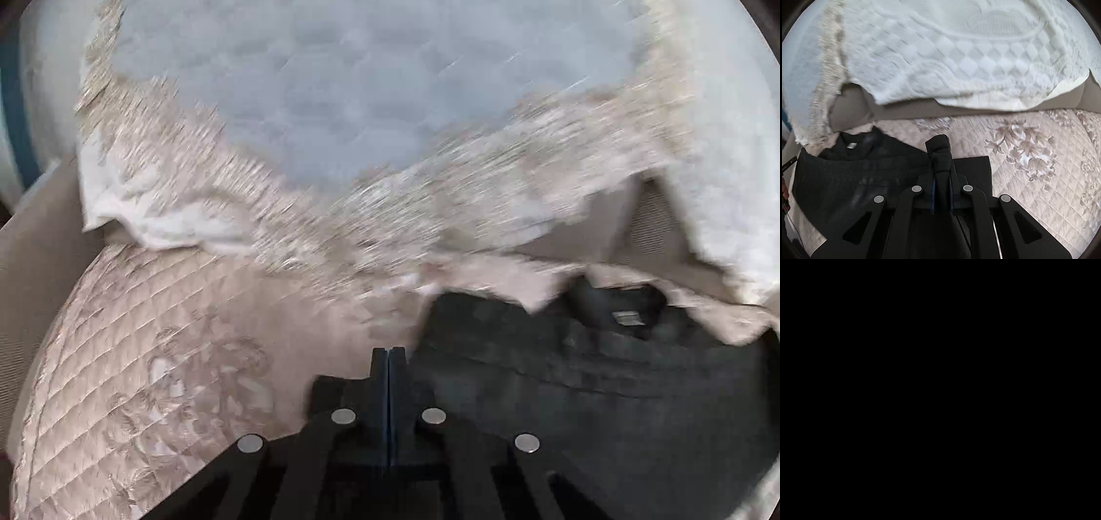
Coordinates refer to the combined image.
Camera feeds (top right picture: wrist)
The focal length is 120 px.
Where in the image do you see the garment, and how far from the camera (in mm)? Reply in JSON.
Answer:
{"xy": [852, 179], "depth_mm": 187}

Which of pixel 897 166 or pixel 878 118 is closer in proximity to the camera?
pixel 897 166

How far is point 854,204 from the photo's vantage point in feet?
0.518

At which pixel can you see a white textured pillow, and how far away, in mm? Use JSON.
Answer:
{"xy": [951, 49], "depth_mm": 187}

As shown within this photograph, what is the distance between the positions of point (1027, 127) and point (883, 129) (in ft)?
1.203

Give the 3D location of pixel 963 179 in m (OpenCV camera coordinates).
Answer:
(0.017, 0.035, 0.088)

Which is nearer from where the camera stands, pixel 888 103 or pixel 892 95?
pixel 892 95

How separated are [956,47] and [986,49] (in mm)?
59

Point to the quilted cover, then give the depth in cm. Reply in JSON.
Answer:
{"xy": [1041, 169], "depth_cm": 16.5}

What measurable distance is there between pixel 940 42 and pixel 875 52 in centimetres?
14.5

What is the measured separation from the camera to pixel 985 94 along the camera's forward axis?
0.222 metres

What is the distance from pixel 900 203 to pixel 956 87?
0.689 feet

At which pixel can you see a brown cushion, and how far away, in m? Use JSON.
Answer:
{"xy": [921, 111], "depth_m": 0.287}

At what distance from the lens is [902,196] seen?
68mm

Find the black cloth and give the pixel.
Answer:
(939, 151)

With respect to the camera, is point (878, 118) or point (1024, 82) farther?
point (878, 118)

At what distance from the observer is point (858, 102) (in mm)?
324

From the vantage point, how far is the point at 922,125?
0.292 m

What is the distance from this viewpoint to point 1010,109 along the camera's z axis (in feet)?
0.713

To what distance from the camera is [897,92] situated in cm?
24.0

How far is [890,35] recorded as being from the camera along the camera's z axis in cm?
17.6

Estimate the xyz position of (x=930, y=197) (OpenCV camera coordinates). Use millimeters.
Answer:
(-6, 41, 71)
